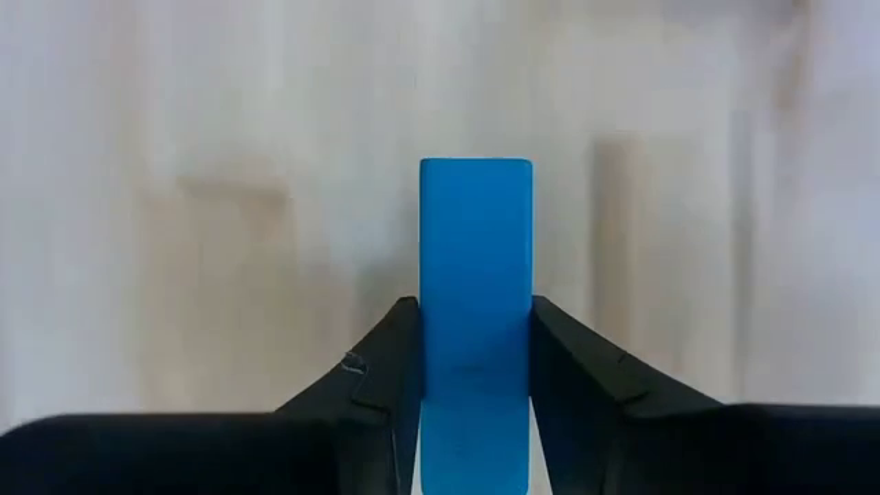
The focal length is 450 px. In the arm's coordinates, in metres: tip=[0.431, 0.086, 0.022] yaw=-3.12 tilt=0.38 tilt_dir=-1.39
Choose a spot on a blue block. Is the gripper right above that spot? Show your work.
Blue block: pixel (473, 261)
Where the gripper would land: (480, 319)
Offset right in the image ≈ -0.002 m
Offset up in the image ≈ 0.014 m
Image right, in the arm's axes = (cos(yaw), sin(yaw)) = (cos(-3.12), sin(-3.12)) = (-1.000, -0.022)
Image up, in the arm's axes = (-sin(yaw), cos(yaw)) = (0.022, -1.000)
Move = offset right × image right + offset up × image up = -0.002 × (-1.000, -0.022) + 0.014 × (0.022, -1.000) = (0.002, -0.014) m
Goal = tip + move = (0.431, 0.086) + (0.002, -0.014) = (0.433, 0.072) m
Distance to move = √(0.002² + (-0.014)²) = 0.014 m
Lined up (within 0.02 m)? 0.014 < 0.02, so yes
